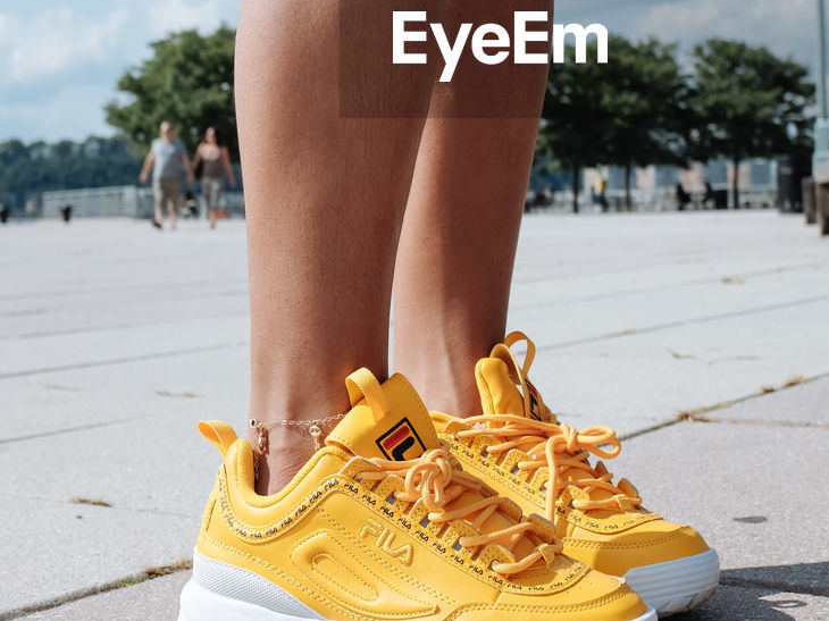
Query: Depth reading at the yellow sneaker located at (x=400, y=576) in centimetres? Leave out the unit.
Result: 107.7
